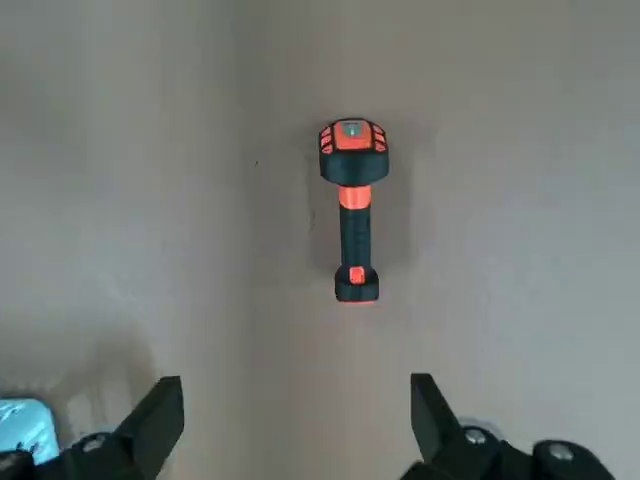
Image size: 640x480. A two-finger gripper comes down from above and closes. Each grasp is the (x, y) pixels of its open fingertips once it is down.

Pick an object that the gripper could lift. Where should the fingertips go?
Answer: [[329, 211], [379, 212]]

